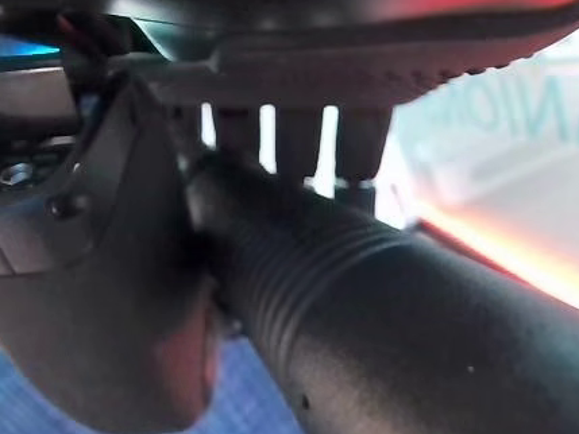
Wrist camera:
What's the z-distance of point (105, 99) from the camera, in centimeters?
Somewhere near 6.1 centimeters.
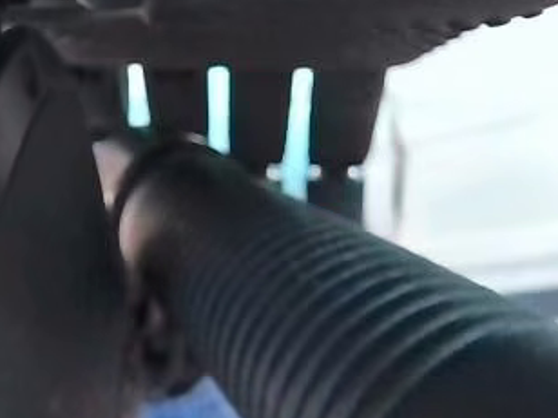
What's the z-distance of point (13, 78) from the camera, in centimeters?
Somewhere near 6.1 centimeters.
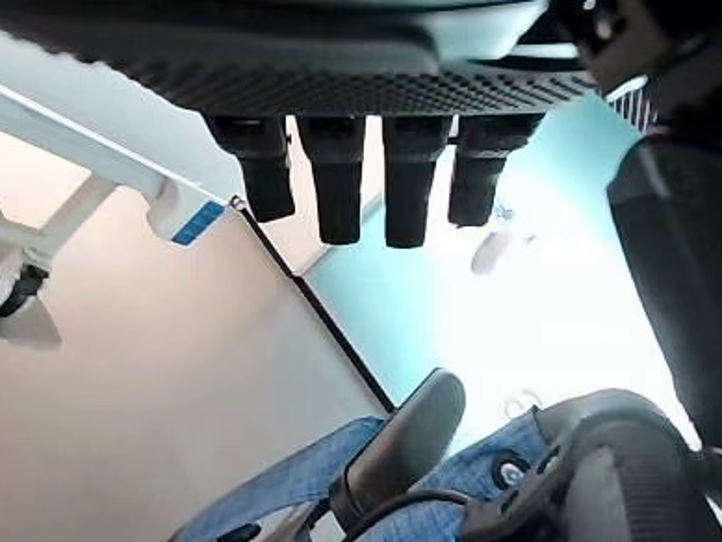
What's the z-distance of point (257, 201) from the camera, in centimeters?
Somewhere near 16.3 centimeters.
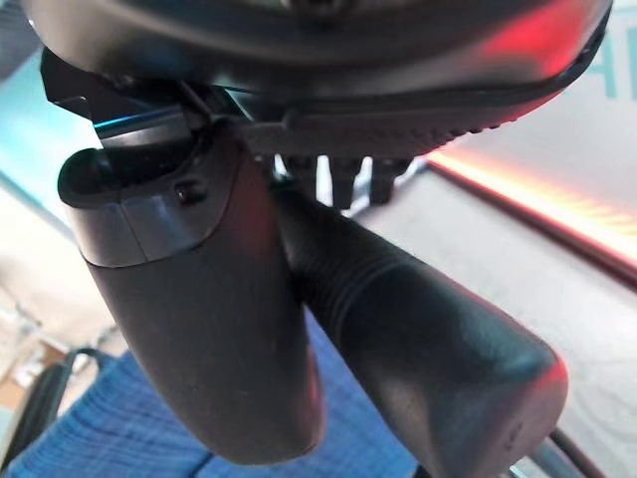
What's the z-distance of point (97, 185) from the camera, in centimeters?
Somewhere near 5.7 centimeters.
